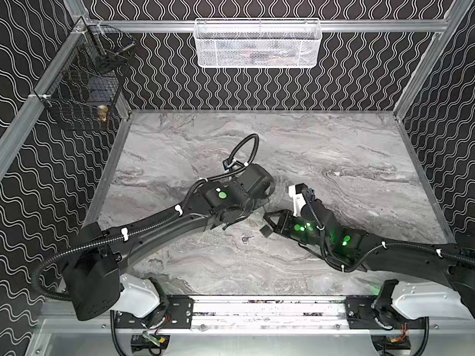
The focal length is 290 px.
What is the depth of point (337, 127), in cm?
117.6
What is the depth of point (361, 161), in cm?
106.8
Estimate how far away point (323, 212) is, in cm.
62.6
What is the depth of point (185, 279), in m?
0.81
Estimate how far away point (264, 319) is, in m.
0.75
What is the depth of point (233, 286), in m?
0.80
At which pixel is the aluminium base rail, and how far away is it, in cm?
(253, 314), 76.9 cm
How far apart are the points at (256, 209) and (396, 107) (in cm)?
87.1
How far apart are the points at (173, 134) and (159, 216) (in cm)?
67.8
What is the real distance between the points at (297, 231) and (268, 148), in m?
0.45
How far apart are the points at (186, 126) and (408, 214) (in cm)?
86.8
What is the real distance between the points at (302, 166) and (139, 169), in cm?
59.6
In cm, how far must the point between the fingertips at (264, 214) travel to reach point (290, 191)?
10.2
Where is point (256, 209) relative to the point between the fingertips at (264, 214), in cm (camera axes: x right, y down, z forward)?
-2.6, -3.7, -9.6
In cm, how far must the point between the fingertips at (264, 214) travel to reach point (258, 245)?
12.9
